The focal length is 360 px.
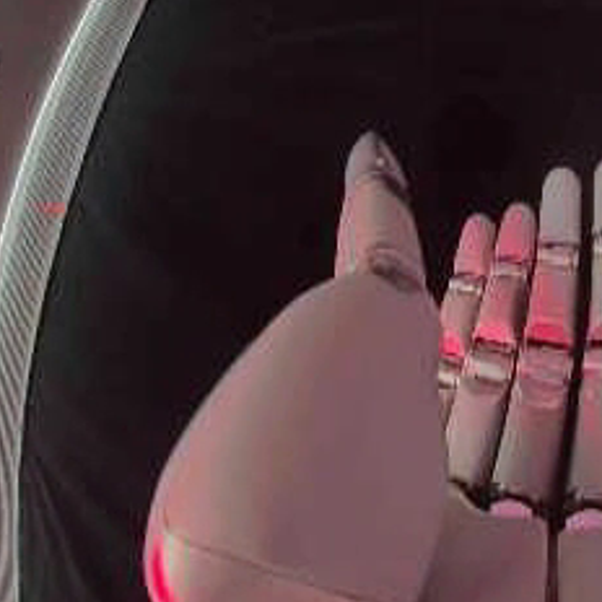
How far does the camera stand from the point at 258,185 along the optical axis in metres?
0.802

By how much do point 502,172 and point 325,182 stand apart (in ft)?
1.174

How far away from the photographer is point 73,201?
1180 millimetres

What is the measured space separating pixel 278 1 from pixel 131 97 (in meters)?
0.619

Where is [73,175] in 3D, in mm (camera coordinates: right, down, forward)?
(-912, -377, 1227)

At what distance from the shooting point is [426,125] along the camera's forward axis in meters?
0.651

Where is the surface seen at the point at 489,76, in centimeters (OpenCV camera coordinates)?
(38.4, -37.9, 60.7)

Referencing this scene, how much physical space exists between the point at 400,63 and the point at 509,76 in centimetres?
24.7

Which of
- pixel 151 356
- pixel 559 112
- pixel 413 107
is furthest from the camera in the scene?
pixel 151 356

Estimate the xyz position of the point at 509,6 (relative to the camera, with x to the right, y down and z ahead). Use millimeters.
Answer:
(469, -555, 610)

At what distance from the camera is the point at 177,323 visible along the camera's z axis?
82.5 centimetres

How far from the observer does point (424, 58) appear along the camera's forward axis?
26.88 inches

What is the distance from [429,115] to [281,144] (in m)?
0.342

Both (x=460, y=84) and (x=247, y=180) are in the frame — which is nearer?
(x=460, y=84)

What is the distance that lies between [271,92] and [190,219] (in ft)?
1.085

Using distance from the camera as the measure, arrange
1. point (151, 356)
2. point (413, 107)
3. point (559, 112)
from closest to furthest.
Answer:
1. point (559, 112)
2. point (413, 107)
3. point (151, 356)

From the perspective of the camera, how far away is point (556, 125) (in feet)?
1.718

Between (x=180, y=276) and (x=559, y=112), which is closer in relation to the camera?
(x=559, y=112)

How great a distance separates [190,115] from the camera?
0.970 meters

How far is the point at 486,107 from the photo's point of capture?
23.56 inches

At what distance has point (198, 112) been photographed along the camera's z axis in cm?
95.8

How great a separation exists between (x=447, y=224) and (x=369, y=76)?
35.2 cm

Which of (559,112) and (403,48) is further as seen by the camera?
(403,48)
